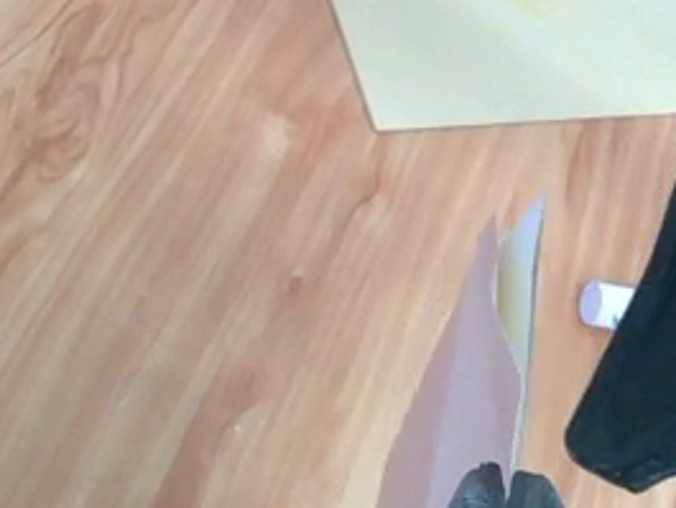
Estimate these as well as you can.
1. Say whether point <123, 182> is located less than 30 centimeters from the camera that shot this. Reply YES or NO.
NO
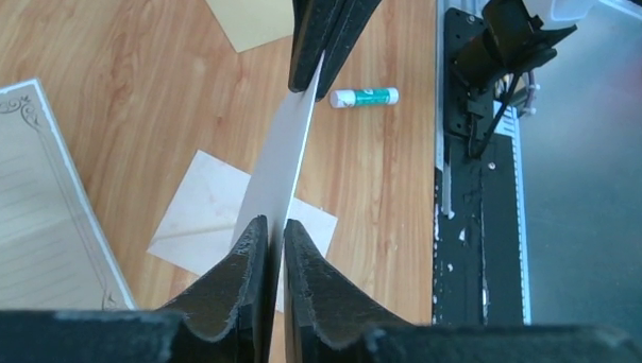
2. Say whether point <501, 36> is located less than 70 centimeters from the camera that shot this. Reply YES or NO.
YES
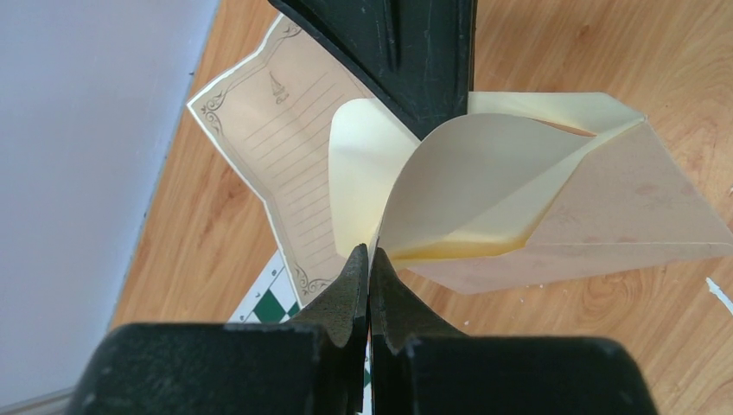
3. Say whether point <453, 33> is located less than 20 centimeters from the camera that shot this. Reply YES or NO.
YES
